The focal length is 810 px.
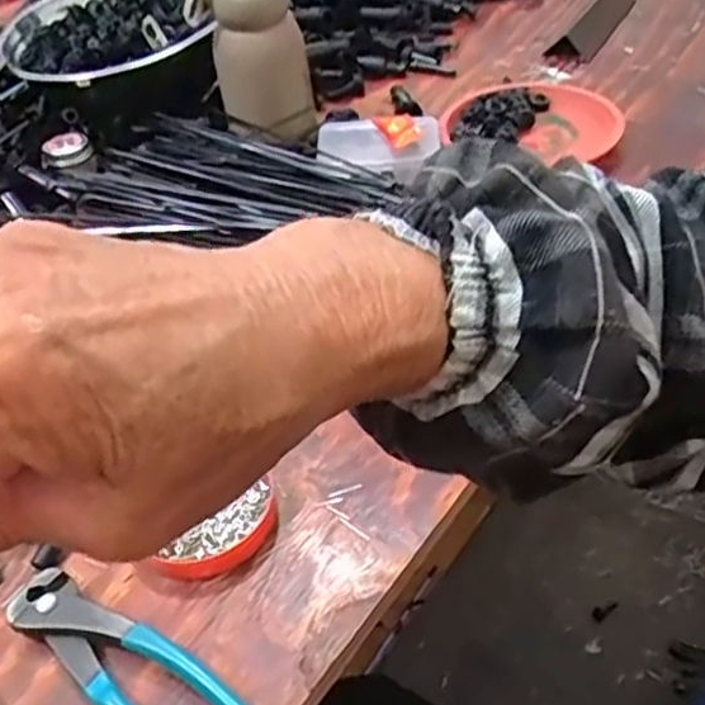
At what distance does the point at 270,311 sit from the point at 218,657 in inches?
10.36

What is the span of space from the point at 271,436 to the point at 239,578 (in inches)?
10.31

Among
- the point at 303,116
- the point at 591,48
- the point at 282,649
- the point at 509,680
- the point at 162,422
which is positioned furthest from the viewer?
the point at 509,680

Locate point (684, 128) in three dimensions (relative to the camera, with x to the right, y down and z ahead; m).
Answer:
(0.299, -0.202, 0.720)

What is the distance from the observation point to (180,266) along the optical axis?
0.191 m

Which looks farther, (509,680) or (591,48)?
(509,680)

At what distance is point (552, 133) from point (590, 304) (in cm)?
57.0

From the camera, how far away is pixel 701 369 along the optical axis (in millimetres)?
230

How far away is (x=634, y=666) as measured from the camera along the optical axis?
1.163 m

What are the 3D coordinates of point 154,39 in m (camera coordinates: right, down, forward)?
(-0.193, -0.305, 0.813)

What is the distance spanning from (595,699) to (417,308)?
1.105 m

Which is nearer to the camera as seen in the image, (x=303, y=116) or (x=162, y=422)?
(x=162, y=422)

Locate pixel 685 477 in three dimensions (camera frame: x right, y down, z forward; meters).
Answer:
(0.115, 0.043, 0.274)

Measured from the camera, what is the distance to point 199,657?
394 mm

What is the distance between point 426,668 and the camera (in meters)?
1.200

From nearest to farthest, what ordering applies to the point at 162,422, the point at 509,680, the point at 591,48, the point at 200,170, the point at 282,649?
the point at 162,422 → the point at 282,649 → the point at 200,170 → the point at 591,48 → the point at 509,680

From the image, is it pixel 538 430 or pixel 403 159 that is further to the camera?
pixel 403 159

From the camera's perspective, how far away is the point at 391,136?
0.681 m

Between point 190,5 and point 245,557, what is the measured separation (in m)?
0.474

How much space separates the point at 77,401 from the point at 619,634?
119.5 cm

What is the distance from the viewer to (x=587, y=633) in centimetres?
119.8

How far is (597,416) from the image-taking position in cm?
20.6

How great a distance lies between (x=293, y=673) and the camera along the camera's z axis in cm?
38.3
